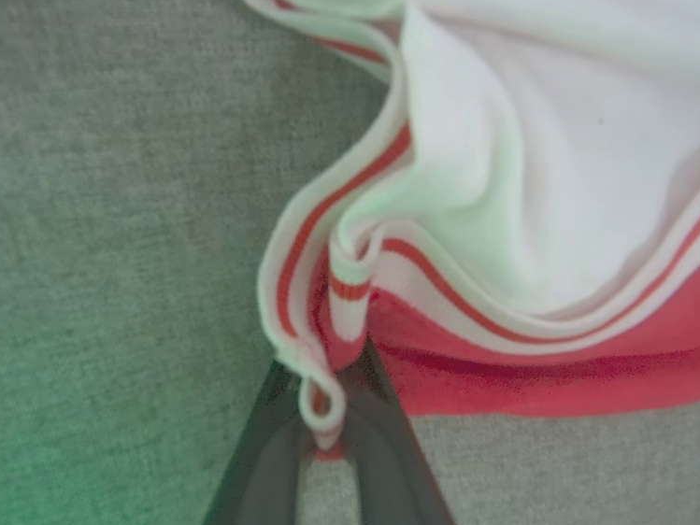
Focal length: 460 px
Estimate how far from the lens the spot at x=300, y=185 is. [cm]
9 cm
The spot at x=619, y=457 and the spot at x=616, y=131: which one is nearer to the camera?
the spot at x=616, y=131
Of the spot at x=107, y=30 and the spot at x=430, y=325, which sits deeper in the scene?
the spot at x=430, y=325
Camera-to-spot at x=610, y=495 range? [cm]
13 cm
i need the depth for the spot at x=693, y=117
[cm]
11 cm
If I drew a straight line from the spot at x=616, y=131 to the spot at x=610, y=495, how long would it be? [cm]
10 cm
